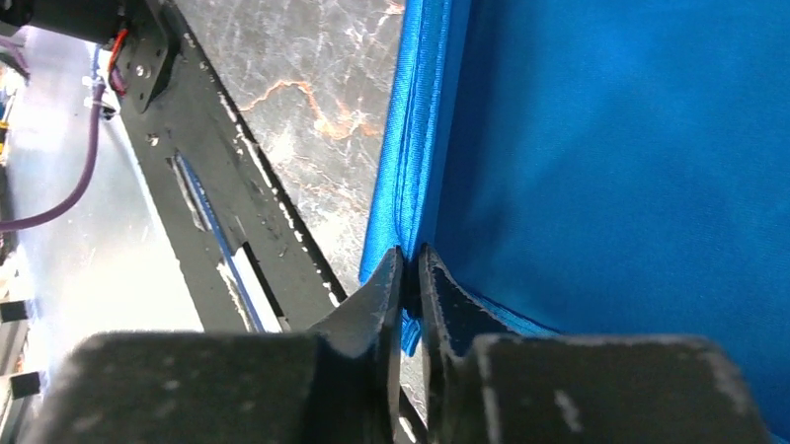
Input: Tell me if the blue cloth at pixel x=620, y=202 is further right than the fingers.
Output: yes
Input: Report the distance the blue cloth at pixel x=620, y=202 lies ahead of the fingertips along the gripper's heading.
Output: 0.005 m
